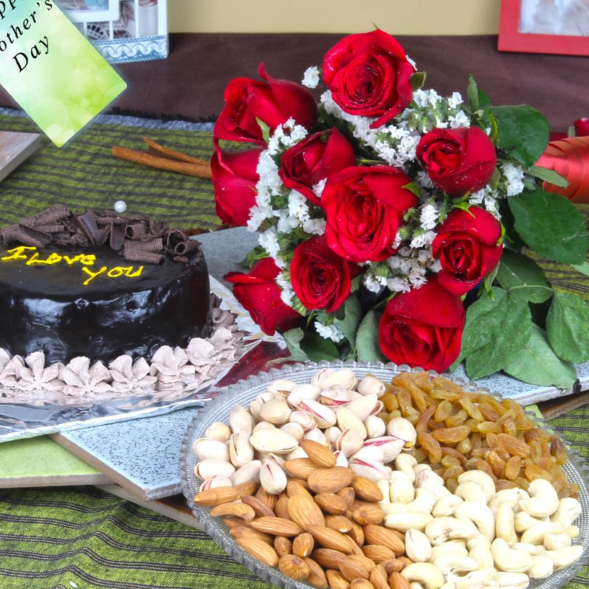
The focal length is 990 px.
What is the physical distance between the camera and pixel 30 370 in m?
0.86

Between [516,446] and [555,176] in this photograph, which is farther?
[555,176]

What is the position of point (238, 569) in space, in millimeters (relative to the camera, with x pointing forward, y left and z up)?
(669, 38, -186)

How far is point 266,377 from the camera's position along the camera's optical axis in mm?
789

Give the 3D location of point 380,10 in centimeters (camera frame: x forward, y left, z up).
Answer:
(184, -16, 53)

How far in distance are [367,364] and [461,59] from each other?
986mm

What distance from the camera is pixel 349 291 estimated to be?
0.85 meters

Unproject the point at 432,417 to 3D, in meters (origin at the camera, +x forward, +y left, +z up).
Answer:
(0.71, -0.10, -0.09)

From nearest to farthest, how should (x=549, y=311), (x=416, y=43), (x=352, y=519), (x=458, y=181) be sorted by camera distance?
(x=352, y=519)
(x=458, y=181)
(x=549, y=311)
(x=416, y=43)

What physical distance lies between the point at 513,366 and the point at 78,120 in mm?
468

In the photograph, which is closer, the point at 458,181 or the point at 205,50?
the point at 458,181

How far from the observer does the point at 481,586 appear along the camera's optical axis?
0.57 metres

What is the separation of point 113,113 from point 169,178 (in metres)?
0.28

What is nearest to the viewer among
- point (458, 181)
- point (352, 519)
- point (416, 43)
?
point (352, 519)

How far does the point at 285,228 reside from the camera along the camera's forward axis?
34.3 inches

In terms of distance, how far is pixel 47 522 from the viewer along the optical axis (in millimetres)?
736

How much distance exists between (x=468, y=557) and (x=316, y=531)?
0.09 m

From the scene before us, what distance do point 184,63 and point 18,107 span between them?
30 cm

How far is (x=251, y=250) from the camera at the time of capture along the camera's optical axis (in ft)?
3.50

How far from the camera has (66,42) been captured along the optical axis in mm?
934

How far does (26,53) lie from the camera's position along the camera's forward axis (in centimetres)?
92

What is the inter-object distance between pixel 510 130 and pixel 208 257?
420 millimetres
